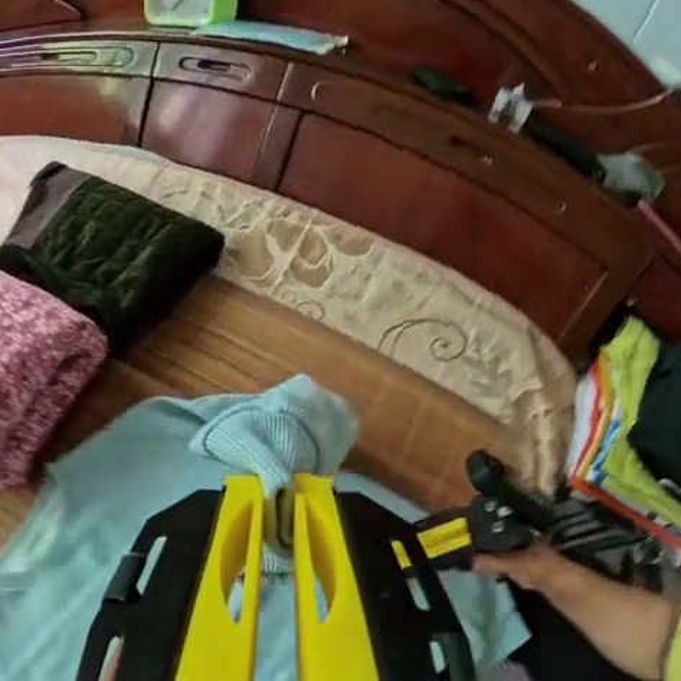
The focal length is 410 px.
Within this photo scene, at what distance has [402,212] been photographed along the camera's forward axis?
81.6cm

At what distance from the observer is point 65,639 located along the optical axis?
32.4 centimetres

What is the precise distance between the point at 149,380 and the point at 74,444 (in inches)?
6.19

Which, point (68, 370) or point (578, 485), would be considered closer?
point (68, 370)

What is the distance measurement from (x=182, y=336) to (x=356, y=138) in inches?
19.79

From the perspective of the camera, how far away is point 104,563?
0.401 meters

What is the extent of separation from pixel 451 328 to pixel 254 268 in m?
0.392

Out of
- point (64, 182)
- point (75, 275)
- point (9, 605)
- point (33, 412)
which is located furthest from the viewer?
point (64, 182)

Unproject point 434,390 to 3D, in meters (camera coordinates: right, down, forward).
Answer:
(0.171, 0.085, 0.741)

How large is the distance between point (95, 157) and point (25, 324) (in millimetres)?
625

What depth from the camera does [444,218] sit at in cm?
79.8

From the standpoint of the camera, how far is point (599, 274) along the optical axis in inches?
29.23

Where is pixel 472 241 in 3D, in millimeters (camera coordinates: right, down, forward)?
(256, -203, 799)

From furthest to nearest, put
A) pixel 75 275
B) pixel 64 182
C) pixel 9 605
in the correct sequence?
pixel 64 182
pixel 75 275
pixel 9 605

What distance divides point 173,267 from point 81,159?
0.502 m

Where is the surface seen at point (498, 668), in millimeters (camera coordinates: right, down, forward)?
(283, 484, 479)

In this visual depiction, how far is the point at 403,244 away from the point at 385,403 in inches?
13.36

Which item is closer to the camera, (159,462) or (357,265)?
(159,462)

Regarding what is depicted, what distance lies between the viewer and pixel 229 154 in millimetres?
862

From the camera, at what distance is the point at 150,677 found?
0.151 ft

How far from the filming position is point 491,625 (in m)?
0.486

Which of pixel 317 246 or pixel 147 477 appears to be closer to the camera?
pixel 147 477

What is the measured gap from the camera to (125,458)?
50.0 centimetres
